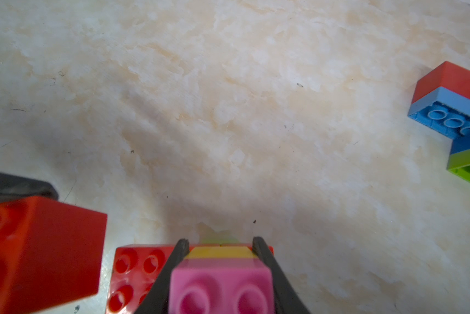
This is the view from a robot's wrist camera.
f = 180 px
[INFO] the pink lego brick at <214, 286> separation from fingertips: 0.04 m
